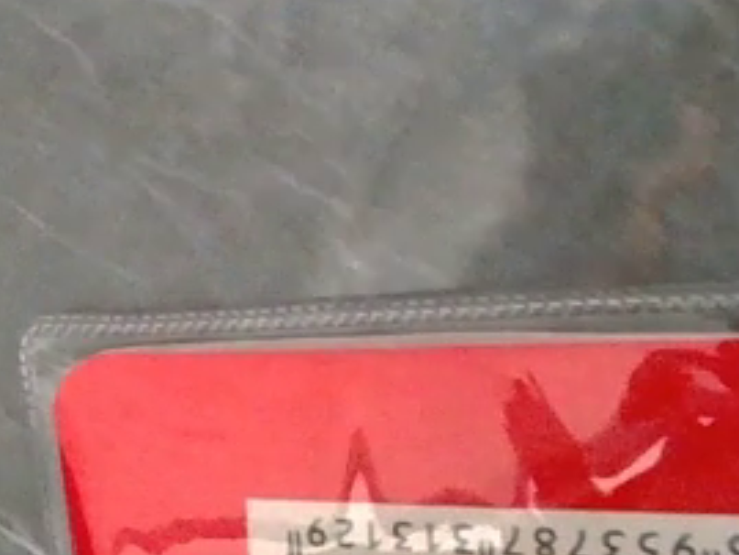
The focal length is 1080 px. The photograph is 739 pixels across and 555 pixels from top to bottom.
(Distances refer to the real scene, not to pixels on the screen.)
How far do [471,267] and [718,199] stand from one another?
18 mm

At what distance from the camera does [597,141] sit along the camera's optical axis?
8.2cm

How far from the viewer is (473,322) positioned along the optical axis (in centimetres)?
8.5

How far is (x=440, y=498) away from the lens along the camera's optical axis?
83mm

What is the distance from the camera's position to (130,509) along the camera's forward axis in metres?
0.092

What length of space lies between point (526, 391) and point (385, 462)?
0.012m

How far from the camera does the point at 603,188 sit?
83 mm

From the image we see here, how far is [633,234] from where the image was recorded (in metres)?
0.083

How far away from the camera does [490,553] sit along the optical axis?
0.083 metres

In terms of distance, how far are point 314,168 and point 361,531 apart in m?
0.030

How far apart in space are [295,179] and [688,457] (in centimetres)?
3.7

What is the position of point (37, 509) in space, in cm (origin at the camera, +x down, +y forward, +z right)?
(2.2, 9.9, -3.2)

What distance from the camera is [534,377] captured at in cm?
8.1

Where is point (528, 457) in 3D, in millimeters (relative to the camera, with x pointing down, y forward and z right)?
(14, 81, 12)

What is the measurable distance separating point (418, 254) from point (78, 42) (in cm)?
3.5

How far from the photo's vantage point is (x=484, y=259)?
8.6 cm

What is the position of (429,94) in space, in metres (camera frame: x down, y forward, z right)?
(-0.014, 0.085, 0.004)
